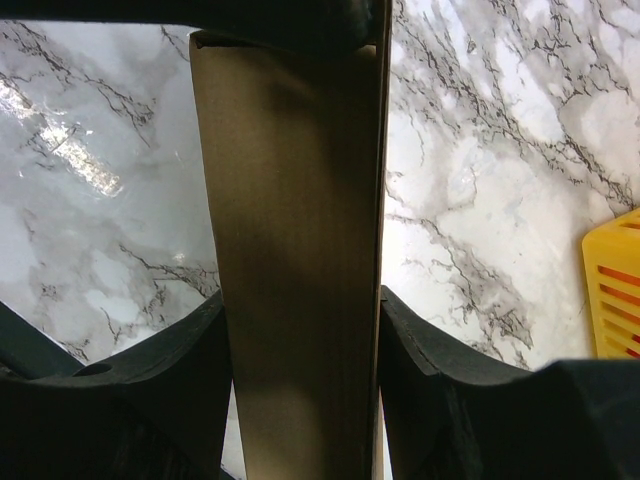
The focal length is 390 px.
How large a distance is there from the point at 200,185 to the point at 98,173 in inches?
1.88

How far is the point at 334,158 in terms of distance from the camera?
0.104m

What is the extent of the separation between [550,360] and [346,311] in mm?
247

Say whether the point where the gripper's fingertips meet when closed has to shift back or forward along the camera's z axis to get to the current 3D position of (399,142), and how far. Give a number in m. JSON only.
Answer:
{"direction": "forward", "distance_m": 0.072}

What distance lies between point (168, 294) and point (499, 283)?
208 mm

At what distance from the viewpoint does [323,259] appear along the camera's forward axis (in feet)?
0.374

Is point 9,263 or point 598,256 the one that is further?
point 598,256

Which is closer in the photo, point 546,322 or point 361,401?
point 361,401

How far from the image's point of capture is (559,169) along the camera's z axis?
252 mm

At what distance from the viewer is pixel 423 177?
0.230 metres

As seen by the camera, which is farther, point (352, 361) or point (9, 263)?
point (9, 263)

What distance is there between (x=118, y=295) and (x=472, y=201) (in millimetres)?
210

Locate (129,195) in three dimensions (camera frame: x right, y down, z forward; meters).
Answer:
(-0.096, -0.023, 0.194)

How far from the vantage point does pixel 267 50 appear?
3.78 inches

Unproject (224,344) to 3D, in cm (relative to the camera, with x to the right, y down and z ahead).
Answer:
(-3.0, 3.1, 12.0)

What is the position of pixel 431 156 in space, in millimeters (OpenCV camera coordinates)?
(63, -50, 228)

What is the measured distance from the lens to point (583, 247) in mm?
258

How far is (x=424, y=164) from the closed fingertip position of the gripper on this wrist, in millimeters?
121

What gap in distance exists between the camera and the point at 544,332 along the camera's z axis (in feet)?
0.928

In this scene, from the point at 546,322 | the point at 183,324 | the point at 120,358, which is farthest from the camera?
the point at 546,322

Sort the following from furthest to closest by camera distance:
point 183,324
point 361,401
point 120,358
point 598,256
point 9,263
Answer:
point 598,256 > point 9,263 > point 361,401 > point 183,324 > point 120,358

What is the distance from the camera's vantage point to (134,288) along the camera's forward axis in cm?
20.6

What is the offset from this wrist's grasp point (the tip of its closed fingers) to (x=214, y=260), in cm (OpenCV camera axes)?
(-5.2, -1.0, 6.3)

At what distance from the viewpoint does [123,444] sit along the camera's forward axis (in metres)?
0.062

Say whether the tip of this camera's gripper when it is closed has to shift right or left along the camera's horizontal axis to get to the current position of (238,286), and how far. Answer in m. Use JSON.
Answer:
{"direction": "left", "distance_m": 0.019}

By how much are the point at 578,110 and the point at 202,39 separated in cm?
24.4

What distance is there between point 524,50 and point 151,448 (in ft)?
0.859
